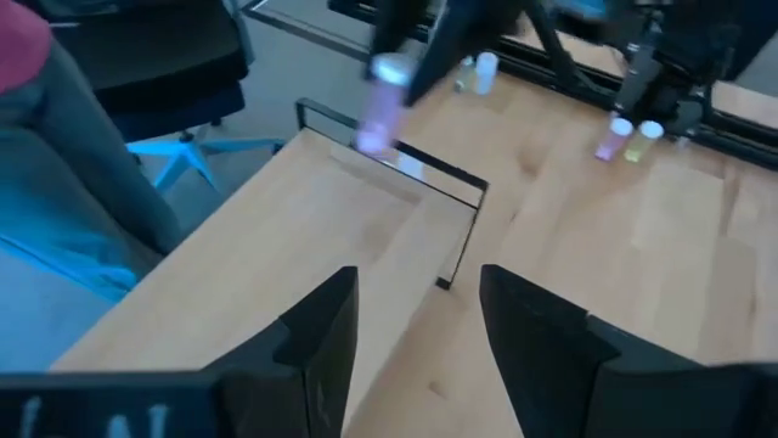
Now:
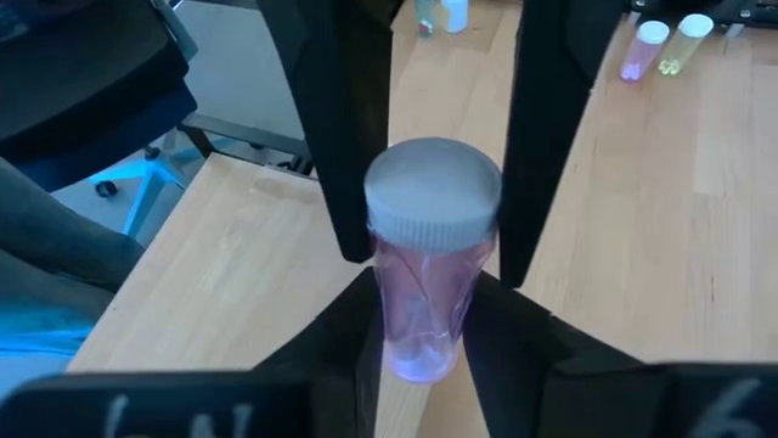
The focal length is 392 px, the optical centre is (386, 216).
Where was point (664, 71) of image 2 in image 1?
[628, 157]
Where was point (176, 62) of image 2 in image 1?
[240, 65]
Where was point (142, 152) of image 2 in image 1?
[178, 134]
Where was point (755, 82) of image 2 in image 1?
[689, 180]
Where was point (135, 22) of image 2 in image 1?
[214, 25]
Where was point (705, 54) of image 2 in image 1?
[660, 153]
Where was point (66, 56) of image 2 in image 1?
[149, 38]
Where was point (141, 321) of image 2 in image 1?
[245, 218]
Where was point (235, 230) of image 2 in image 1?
[315, 178]
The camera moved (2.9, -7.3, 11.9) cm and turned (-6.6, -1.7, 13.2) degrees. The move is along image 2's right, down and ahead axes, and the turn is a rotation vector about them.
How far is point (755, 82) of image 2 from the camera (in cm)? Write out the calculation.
Same point in image 1: (689, 180)
Lens distortion: small
With the camera's turn undone = (689, 180) rotated by (6.6, 1.7, -13.2) degrees = (694, 59)
Parallax in x = 694 - 755 = -61 px
Pixels from centre = 694 - 386 = 308 px
Depth = (focal length * move right - pixels from centre * move ahead) / parallax = (392 * 2.9 - 308 * 11.9) / (-61) = (1136.8 - 3665.2) / (-61) = -2528.4 / (-61) = 41.4 cm
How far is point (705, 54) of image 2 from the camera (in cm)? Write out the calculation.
Same point in image 1: (660, 153)
Lens distortion: small
With the camera's turn undone = (660, 153) rotated by (6.6, 1.7, -13.2) degrees = (659, 37)
Parallax in x = 659 - 705 = -46 px
Pixels from centre = 659 - 386 = 273 px
Depth = (focal length * move right - pixels from centre * move ahead) / parallax = (392 * 2.9 - 273 * 11.9) / (-46) = (1136.8 - 3248.7) / (-46) = -2111.9 / (-46) = 45.9 cm
